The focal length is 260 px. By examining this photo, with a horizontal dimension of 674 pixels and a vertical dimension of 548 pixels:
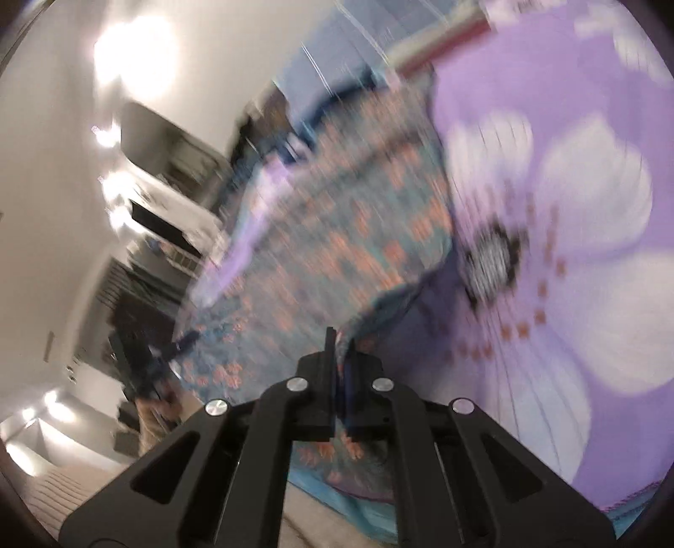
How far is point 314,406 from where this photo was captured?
0.245ft

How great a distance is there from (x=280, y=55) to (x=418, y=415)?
1.709 m

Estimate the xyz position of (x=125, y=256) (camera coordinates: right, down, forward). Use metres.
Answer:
(-3.950, -0.195, 3.627)

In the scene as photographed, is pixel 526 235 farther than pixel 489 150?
No

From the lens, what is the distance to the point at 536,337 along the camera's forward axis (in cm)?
8.9

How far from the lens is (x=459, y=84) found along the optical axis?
216mm

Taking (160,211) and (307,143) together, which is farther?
(160,211)

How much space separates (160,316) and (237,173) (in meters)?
4.295

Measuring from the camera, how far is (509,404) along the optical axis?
84 millimetres

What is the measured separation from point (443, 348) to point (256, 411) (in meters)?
0.102

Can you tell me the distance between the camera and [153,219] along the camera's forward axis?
3.343 metres

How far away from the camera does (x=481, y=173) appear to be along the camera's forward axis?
6.02 inches

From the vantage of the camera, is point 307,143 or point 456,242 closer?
point 456,242

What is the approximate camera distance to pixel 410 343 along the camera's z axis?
147mm

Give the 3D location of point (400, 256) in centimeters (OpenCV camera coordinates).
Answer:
(4.8, -0.8, 19.2)

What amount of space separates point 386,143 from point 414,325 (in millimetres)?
246

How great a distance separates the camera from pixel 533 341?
3.51 inches
